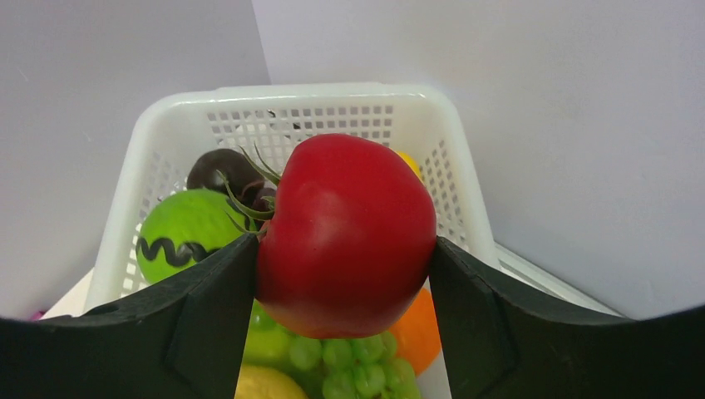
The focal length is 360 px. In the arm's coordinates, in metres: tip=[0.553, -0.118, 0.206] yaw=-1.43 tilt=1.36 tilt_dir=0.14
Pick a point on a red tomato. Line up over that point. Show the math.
Red tomato: pixel (345, 233)
Going straight down, the gripper lands at: (342, 243)
Offset right in the image ≈ 0.000 m
Offset up in the image ≈ -0.011 m (measured parallel to the ground, though from here the point appears above the landing spot)
Image right, in the arm's axes = (cos(yaw), sin(yaw)) = (cos(-1.43), sin(-1.43)) = (0.140, -0.990)
Image up, in the arm's axes = (-sin(yaw), cos(yaw)) = (0.990, 0.140)
Move = offset right · image right + offset up · image up = 0.000 · (0.140, -0.990) + (-0.011) · (0.990, 0.140) = (-0.011, -0.002) m
Target = tip + move = (0.553, -0.118) + (-0.011, -0.002) = (0.542, -0.120) m
Length of the move = √((-0.011)² + (-0.002)²) = 0.011 m
Lined up before the move (within 0.02 m)? 0.011 < 0.02, so yes
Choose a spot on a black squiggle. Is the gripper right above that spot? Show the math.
Black squiggle: pixel (173, 256)
Going straight down, the gripper lands at: (342, 243)
Offset right in the image ≈ -0.106 m
Offset up in the image ≈ 0.019 m (measured parallel to the ground, though from here the point appears below the landing spot)
Image right, in the arm's axes = (cos(yaw), sin(yaw)) = (cos(-1.43), sin(-1.43)) = (0.140, -0.990)
Image up, in the arm's axes = (-sin(yaw), cos(yaw)) = (0.990, 0.140)
Move = offset right · image right + offset up · image up = -0.106 · (0.140, -0.990) + 0.019 · (0.990, 0.140) = (0.004, 0.108) m
Target = tip + move = (0.553, -0.118) + (0.004, 0.108) = (0.557, -0.010) m
Length of the move = √(0.004² + 0.108²) = 0.108 m
Lined up (within 0.02 m)? 0.108 ≥ 0.02, so no
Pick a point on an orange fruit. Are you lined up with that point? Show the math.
Orange fruit: pixel (416, 333)
Going straight down, the gripper lands at: (342, 243)
Offset right in the image ≈ 0.051 m
Offset up in the image ≈ -0.020 m
Image right, in the arm's axes = (cos(yaw), sin(yaw)) = (cos(-1.43), sin(-1.43)) = (0.140, -0.990)
Image up, in the arm's axes = (-sin(yaw), cos(yaw)) = (0.990, 0.140)
Move = offset right · image right + offset up · image up = 0.051 · (0.140, -0.990) + (-0.020) · (0.990, 0.140) = (-0.013, -0.053) m
Target = tip + move = (0.553, -0.118) + (-0.013, -0.053) = (0.540, -0.171) m
Length of the move = √((-0.013)² + (-0.053)²) = 0.055 m
Lined up (within 0.02 m)? 0.055 ≥ 0.02, so no
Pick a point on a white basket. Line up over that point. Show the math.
White basket: pixel (300, 95)
Going straight down, the gripper lands at: (342, 243)
Offset right in the image ≈ -0.038 m
Offset up in the image ≈ 0.167 m
Image right, in the arm's axes = (cos(yaw), sin(yaw)) = (cos(-1.43), sin(-1.43)) = (0.140, -0.990)
Image up, in the arm's axes = (-sin(yaw), cos(yaw)) = (0.990, 0.140)
Move = offset right · image right + offset up · image up = -0.038 · (0.140, -0.990) + 0.167 · (0.990, 0.140) = (0.160, 0.061) m
Target = tip + move = (0.553, -0.118) + (0.160, 0.061) = (0.713, -0.057) m
Length of the move = √(0.160² + 0.061²) = 0.171 m
Lined up before the move (within 0.02 m)? 0.171 ≥ 0.02, so no
